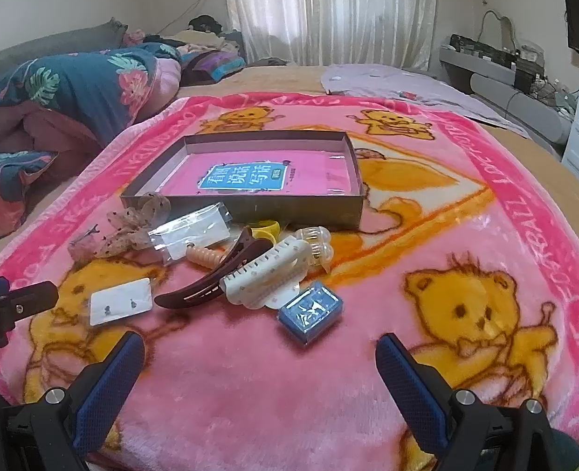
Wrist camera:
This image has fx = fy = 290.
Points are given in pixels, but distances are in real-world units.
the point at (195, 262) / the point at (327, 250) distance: 0.126 m
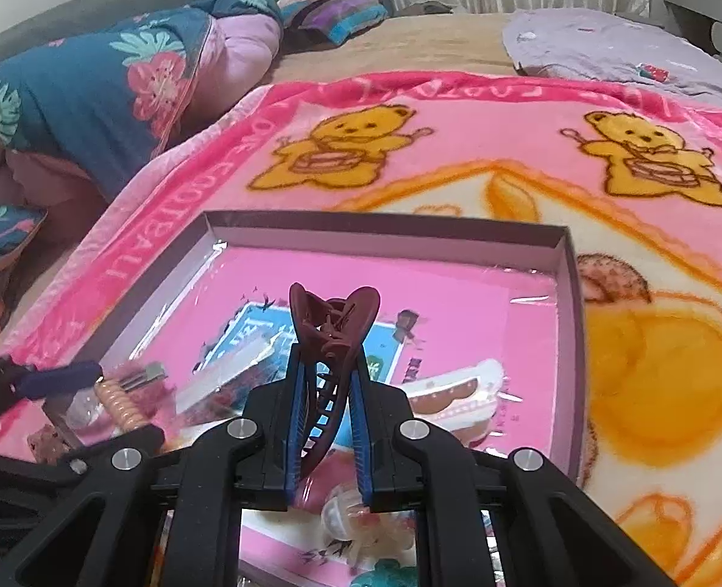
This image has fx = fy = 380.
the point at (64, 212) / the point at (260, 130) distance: 0.357 m
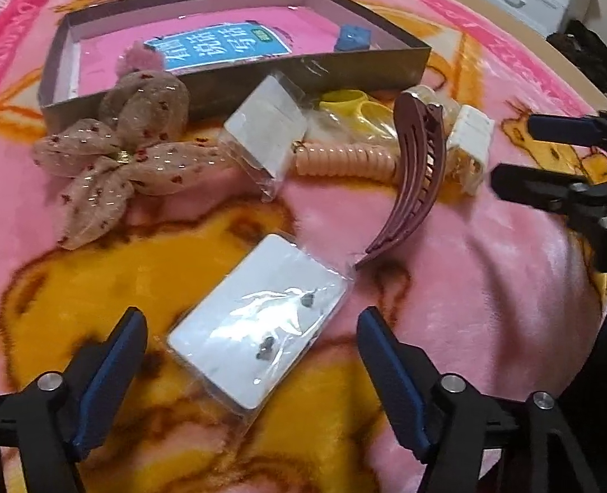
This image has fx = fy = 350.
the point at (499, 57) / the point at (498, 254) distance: 0.408 m
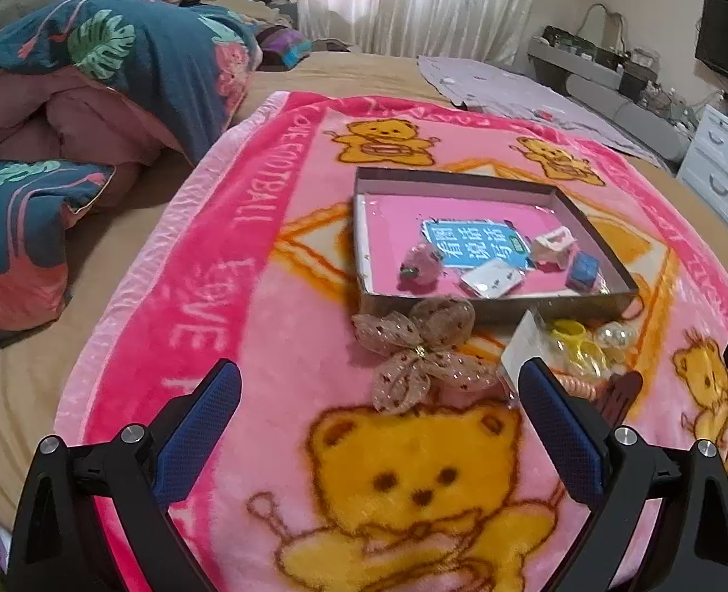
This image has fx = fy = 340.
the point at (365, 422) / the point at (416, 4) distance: 2.855 m
